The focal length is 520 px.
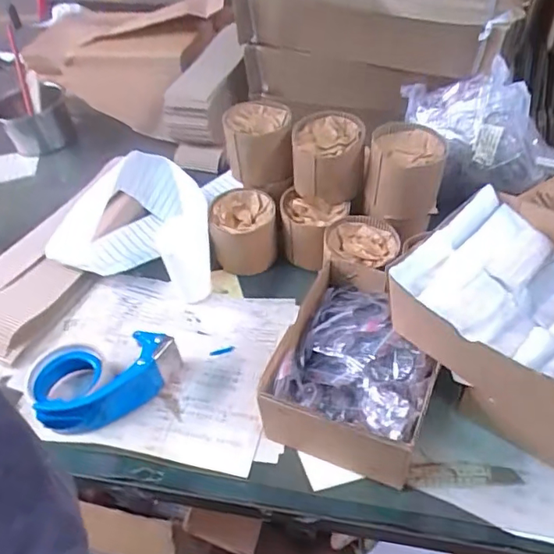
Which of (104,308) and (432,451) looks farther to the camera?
(104,308)

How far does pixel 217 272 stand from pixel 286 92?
14.90 inches

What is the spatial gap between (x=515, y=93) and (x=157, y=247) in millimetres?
515

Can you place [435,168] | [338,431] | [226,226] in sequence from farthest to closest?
1. [226,226]
2. [435,168]
3. [338,431]

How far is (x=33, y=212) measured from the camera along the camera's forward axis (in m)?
0.876

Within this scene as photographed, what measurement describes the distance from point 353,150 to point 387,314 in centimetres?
20.8

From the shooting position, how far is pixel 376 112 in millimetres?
822

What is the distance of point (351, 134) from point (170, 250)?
309mm

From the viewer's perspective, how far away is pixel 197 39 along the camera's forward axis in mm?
1036

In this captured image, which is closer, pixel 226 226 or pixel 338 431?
pixel 338 431

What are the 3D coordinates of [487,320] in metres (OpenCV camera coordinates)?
(0.186, 0.038, 0.460)

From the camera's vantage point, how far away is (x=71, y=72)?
1.079 meters

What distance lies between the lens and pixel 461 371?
48.3cm

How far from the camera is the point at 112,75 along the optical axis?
106.6cm

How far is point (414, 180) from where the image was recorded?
24.88 inches

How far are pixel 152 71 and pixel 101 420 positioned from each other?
2.455 feet

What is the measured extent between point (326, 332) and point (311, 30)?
17.62 inches

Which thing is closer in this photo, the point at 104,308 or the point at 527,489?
the point at 527,489

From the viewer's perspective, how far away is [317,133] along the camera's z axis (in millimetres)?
665

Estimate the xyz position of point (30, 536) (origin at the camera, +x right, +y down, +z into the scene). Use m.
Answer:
(-0.137, 0.143, 0.292)

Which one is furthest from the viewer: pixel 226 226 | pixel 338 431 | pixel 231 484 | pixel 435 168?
pixel 226 226

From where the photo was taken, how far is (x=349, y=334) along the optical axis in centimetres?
54.8

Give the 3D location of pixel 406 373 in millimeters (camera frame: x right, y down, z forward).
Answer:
(127, 94, 513)
